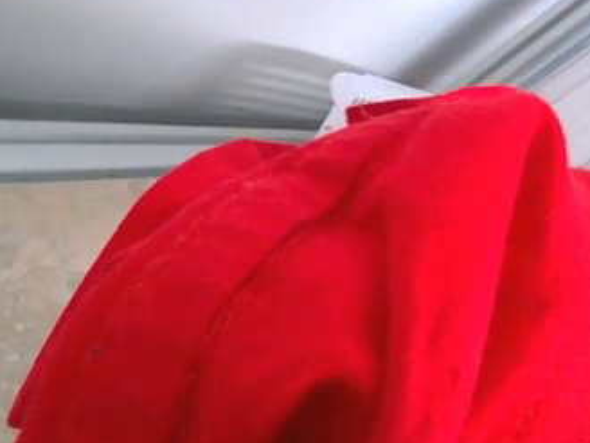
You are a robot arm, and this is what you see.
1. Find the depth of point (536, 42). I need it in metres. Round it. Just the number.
0.71
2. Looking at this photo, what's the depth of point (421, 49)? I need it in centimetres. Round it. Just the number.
78
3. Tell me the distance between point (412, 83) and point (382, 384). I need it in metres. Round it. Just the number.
0.78
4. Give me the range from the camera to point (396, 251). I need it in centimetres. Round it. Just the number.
6
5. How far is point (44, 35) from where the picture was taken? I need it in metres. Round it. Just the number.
0.48
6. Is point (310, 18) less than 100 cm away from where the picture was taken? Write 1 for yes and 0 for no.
1
